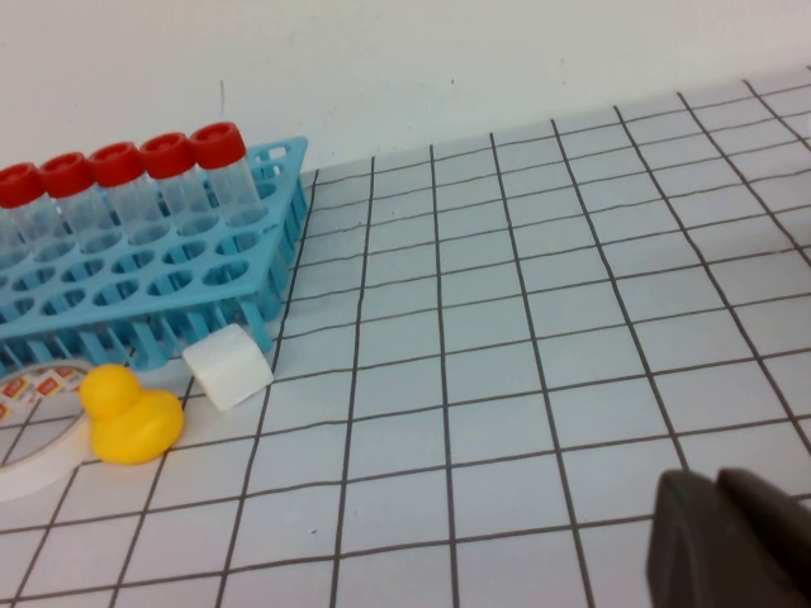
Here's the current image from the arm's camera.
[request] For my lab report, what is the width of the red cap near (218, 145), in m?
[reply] Best guess: 0.024 m.
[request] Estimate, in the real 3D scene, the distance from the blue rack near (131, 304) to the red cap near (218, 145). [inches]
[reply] roughly 3.4 in
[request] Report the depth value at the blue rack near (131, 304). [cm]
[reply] It's about 35.1 cm away.
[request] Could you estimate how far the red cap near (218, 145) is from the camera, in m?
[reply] That's 0.368 m.
